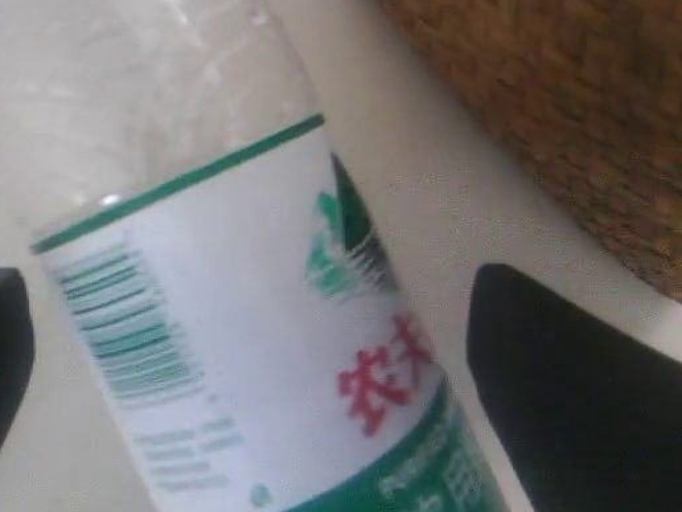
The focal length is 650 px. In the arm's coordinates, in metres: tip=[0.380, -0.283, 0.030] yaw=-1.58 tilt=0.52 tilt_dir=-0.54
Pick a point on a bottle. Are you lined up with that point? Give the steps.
Bottle: pixel (233, 335)
Spot straight below the gripper: (265, 359)
Error right in the image ≈ -0.013 m
Error up in the image ≈ 0.009 m
Image right, in the arm's axes = (cos(yaw), sin(yaw)) = (cos(-1.58), sin(-1.58)) = (-0.009, -1.000)
Image up, in the arm's axes = (-sin(yaw), cos(yaw)) = (1.000, -0.009)
Move = error right × image right + error up × image up = -0.013 × (-0.009, -1.000) + 0.009 × (1.000, -0.009) = (0.009, 0.013) m
Goal = tip + move = (0.380, -0.283) + (0.009, 0.013) = (0.389, -0.270) m
Distance to move = √(0.009² + 0.013²) = 0.016 m
Lined up (within 0.02 m)? 0.016 < 0.02, so yes
